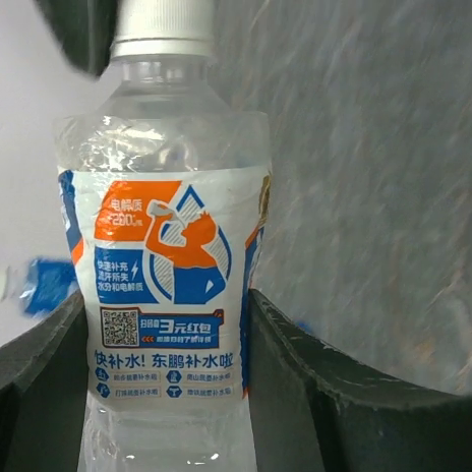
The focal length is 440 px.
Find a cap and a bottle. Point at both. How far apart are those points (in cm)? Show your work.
Cap: pixel (164, 25), depth ≈ 11.6 cm
Bottle: pixel (164, 158), depth ≈ 11.2 cm
Difference in the image plane ≈ 3.6 cm
Depth difference = 11.6 - 11.2 = 0.4 cm
Distance = √(difference in the image plane² + depth difference²) = √(3.6² + 0.4²) = 3.6 cm
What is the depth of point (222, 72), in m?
0.48
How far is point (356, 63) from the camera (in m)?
0.31
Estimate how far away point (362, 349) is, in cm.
27.8
